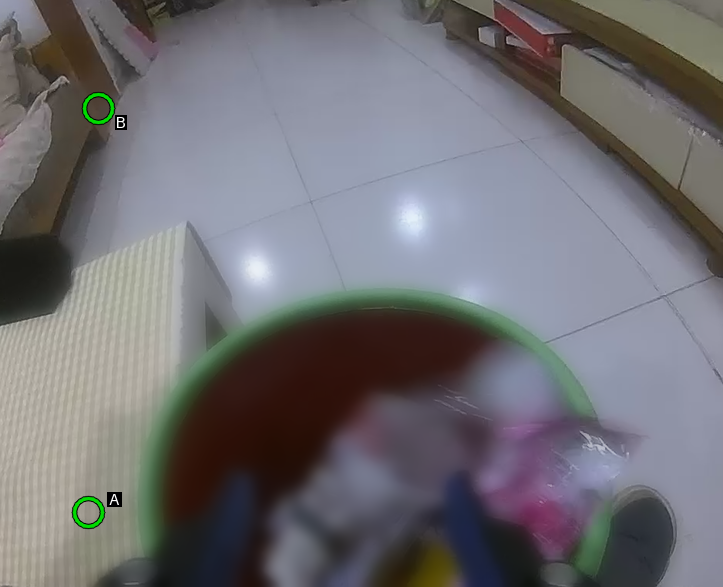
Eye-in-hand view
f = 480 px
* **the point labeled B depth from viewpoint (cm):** 181.4
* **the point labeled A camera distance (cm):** 25.2
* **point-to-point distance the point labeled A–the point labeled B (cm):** 211.9
